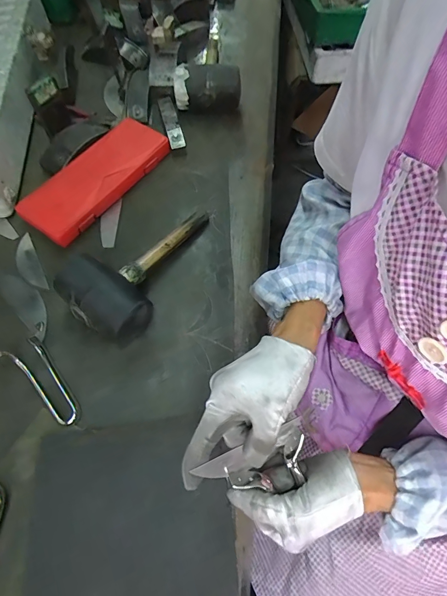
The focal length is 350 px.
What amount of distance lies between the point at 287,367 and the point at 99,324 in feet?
0.79

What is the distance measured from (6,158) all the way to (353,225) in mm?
519

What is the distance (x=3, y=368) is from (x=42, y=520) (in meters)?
0.19

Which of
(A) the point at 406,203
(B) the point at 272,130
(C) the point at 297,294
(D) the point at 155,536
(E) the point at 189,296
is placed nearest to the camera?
(A) the point at 406,203

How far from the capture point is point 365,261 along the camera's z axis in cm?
28.8

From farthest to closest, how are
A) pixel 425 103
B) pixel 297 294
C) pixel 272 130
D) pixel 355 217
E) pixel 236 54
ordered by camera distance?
pixel 236 54, pixel 272 130, pixel 297 294, pixel 355 217, pixel 425 103

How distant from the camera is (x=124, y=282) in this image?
447 mm

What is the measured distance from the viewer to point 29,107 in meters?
0.61

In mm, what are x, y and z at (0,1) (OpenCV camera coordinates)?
(-447, -594, 692)

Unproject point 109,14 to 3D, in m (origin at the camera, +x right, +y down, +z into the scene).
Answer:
(-0.227, -0.566, 0.689)

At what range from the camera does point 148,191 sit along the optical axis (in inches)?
22.46

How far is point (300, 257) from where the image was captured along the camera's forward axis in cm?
35.9

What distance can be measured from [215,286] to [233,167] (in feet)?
0.81

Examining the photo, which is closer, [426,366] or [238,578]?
[426,366]

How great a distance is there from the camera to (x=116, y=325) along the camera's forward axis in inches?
15.79

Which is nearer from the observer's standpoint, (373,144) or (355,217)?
(373,144)

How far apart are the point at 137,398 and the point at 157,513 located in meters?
0.12

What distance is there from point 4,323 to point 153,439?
0.843 ft

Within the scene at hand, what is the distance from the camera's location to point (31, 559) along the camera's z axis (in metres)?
0.34

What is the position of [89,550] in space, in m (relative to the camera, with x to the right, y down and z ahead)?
(-0.133, 0.251, 0.344)

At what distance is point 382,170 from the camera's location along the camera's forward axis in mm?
246

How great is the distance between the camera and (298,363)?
27.6cm

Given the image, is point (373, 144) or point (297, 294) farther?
point (297, 294)
